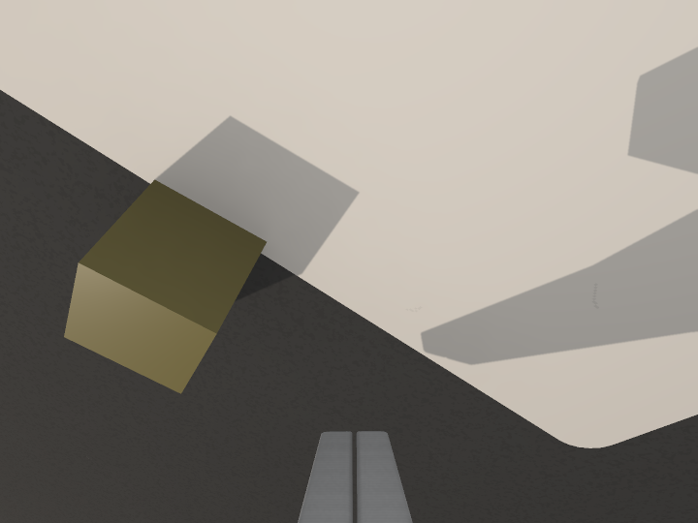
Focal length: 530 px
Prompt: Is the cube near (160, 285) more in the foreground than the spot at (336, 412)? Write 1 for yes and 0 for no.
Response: 1

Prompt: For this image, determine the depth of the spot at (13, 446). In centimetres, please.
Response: About 22.9 centimetres

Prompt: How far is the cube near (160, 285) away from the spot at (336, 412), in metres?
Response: About 0.075 metres

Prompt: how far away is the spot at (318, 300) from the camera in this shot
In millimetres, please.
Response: About 120 millimetres

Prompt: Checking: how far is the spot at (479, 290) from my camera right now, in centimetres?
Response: About 10.5 centimetres

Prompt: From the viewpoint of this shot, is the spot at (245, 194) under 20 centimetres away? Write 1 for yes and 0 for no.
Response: 1

